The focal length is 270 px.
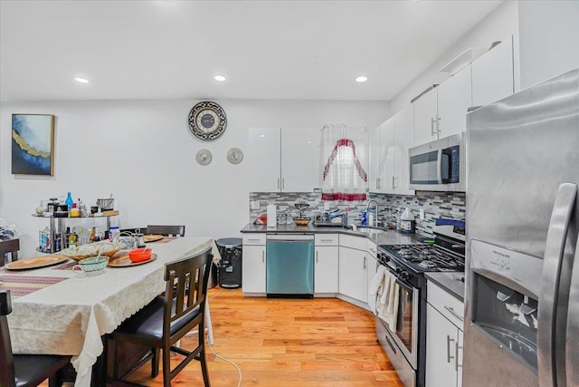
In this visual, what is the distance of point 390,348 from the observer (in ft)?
7.11

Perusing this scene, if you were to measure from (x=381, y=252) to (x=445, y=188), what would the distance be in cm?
77

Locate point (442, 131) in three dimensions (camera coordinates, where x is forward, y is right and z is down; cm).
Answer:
(211, 120, -48)

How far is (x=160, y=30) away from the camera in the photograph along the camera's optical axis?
2.28 m

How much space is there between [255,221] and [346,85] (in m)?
2.24

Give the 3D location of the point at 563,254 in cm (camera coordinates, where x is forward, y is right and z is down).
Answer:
(63, 64, 14)

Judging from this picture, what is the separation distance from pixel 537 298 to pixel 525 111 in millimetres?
525

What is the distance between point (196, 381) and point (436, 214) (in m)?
2.64

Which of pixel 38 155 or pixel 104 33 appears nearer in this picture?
pixel 104 33

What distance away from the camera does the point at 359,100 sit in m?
4.04

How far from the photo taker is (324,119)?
4074mm

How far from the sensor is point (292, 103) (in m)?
4.07

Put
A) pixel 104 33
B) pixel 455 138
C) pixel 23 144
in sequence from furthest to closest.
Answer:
pixel 23 144 → pixel 104 33 → pixel 455 138

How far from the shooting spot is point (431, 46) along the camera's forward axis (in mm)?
2506

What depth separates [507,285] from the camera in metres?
0.83

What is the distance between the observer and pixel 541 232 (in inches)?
28.1

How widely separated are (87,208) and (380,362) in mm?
4423

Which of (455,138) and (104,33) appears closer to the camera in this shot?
(455,138)

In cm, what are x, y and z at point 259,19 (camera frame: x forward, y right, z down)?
(212, -24, -137)

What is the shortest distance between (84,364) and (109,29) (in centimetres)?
247

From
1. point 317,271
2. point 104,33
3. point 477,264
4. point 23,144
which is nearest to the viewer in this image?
point 477,264

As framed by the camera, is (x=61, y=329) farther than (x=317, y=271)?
No

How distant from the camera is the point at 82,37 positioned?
7.85 ft
